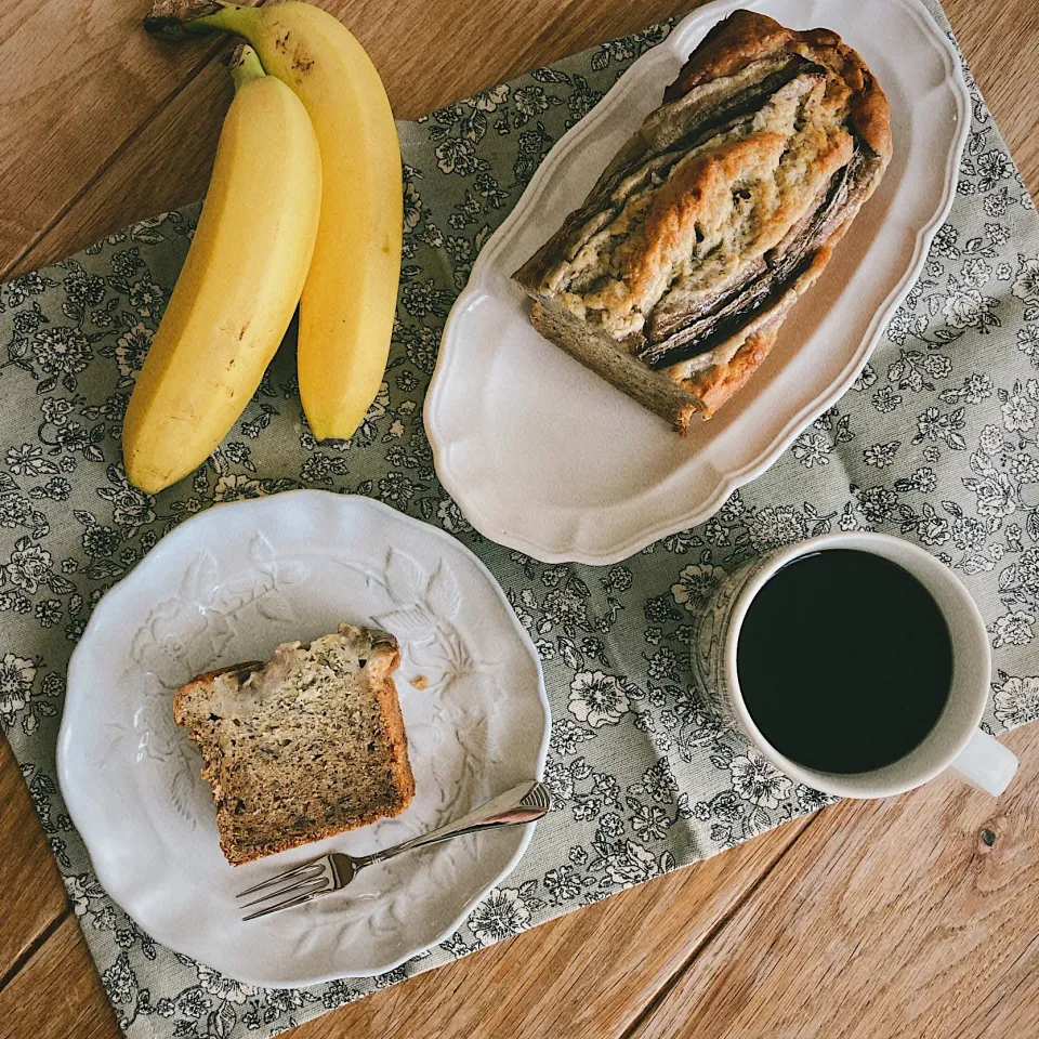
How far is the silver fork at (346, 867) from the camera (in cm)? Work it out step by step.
Edges: (240, 909), (549, 793)
Physical size ≈ 13.3 cm
Size in the image = √((549 - 240)² + (909 - 793)²) = 330 px
Focal length ≈ 1890 px
Distance from the camera = focal length · physical size / size in the image = 1890 · 13.3 / 330 = 76.2 cm
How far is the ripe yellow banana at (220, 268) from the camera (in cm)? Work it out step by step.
Edges: (282, 83), (156, 493)
Physical size ≈ 16.7 cm
Size in the image = √((282 - 156)² + (493 - 83)²) = 429 px
Distance from the camera = focal length · physical size / size in the image = 1890 · 16.7 / 429 = 73.6 cm
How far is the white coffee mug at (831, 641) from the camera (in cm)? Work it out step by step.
Edges: (692, 665), (990, 665)
Physical size ≈ 11.5 cm
Size in the image = 990 - 692 = 298 px
Distance from the camera = focal length · physical size / size in the image = 1890 · 11.5 / 298 = 72.9 cm
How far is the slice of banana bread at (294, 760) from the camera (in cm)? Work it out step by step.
Edges: (174, 721), (399, 647)
Physical size ≈ 9.5 cm
Size in the image = √((399 - 174)² + (721 - 647)²) = 237 px
Distance from the camera = focal length · physical size / size in the image = 1890 · 9.5 / 237 = 75.8 cm
